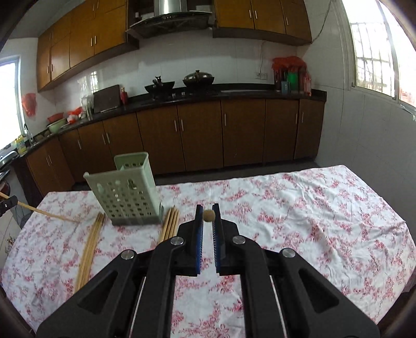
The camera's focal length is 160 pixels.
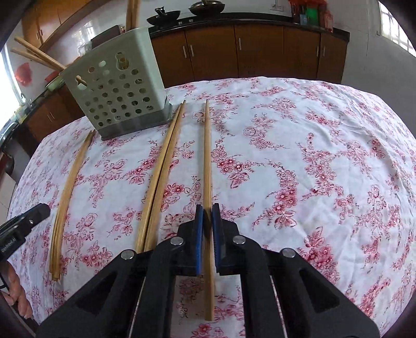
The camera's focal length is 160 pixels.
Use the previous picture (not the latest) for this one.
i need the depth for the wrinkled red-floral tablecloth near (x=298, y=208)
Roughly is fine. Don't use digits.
Thirty-one centimetres.
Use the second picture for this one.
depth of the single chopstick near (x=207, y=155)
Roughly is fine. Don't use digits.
Sixteen centimetres.
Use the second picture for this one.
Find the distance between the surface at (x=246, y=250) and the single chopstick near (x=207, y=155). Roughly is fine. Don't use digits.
Eleven centimetres.
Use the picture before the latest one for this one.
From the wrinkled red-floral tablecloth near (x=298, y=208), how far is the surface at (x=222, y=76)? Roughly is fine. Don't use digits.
One hundred seventy-three centimetres.
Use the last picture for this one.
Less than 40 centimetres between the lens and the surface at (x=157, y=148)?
Yes.
